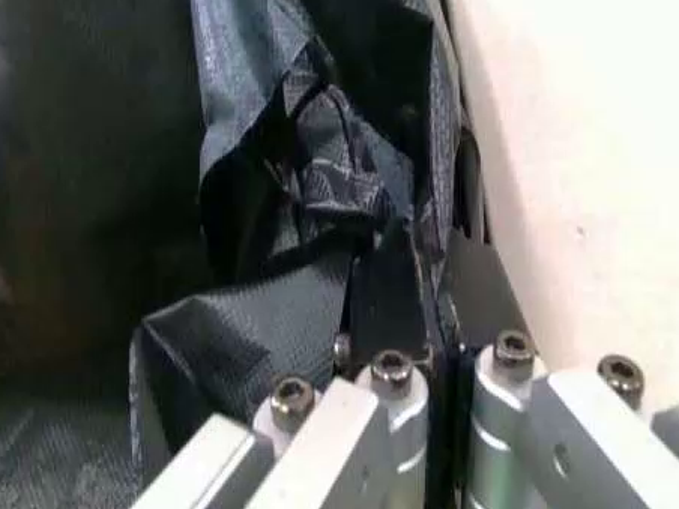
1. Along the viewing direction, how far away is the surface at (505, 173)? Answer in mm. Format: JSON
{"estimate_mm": 301}
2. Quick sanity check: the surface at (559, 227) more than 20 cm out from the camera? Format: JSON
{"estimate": true}
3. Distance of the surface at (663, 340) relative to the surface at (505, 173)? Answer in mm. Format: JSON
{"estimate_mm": 141}
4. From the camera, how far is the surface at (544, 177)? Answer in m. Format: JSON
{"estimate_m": 0.296}
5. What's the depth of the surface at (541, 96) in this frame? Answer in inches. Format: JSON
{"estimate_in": 10.9}
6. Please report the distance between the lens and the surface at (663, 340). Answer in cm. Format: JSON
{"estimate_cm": 31.8}
